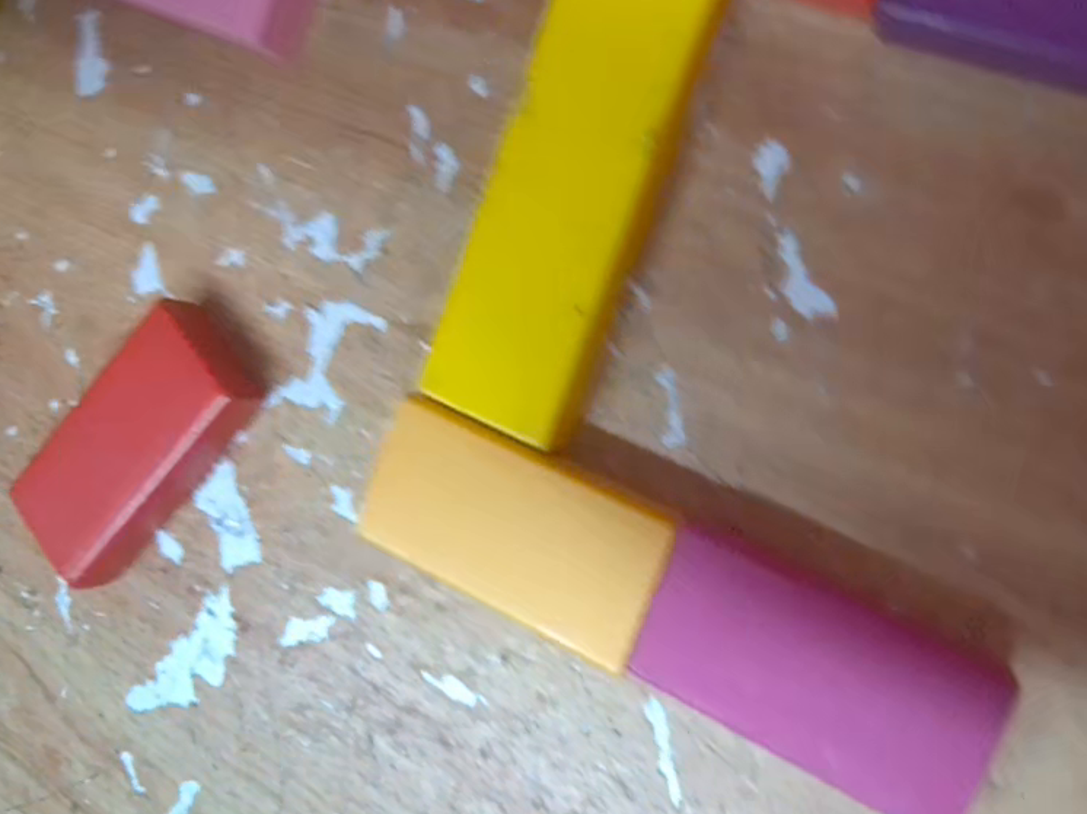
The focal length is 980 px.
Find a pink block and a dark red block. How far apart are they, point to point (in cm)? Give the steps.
Pink block: pixel (856, 693), depth ≈ 16.6 cm
Dark red block: pixel (127, 457), depth ≈ 22.0 cm
Difference across the image ≈ 15.0 cm
Depth difference = 22.0 - 16.6 = 5.4 cm
Total distance = sqrt(difference across the image^2 + depth difference^2) = sqrt(15.0^2 + 5.4^2) = 15.9 cm
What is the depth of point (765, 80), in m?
0.19
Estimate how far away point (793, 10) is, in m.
0.18
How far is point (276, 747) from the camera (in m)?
0.22
